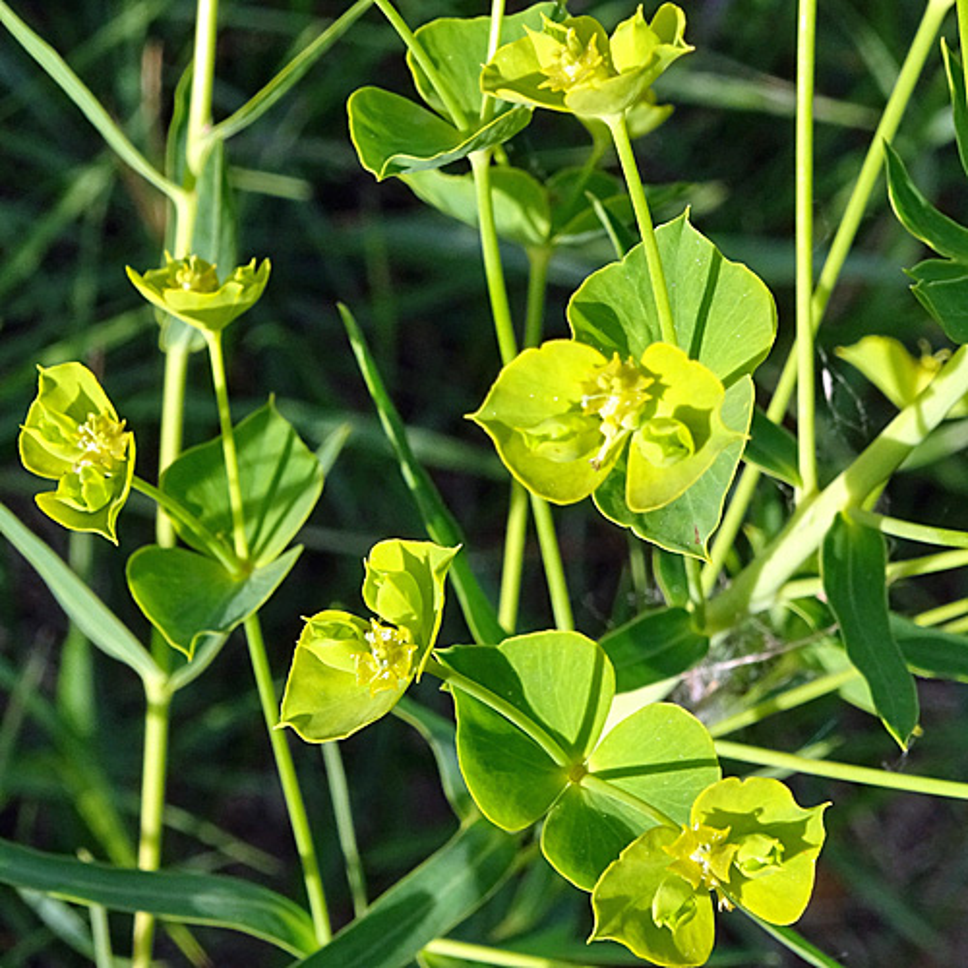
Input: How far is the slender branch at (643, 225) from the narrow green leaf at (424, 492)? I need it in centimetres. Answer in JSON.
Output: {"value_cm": 4.0}
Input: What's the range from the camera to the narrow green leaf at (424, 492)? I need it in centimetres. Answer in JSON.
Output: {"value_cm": 16.5}
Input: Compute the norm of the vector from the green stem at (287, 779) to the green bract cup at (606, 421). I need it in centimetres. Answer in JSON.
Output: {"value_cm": 5.2}
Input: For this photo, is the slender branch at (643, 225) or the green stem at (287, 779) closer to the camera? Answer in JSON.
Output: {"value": "slender branch"}
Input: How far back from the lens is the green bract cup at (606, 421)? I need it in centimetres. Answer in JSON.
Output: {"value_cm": 13.7}
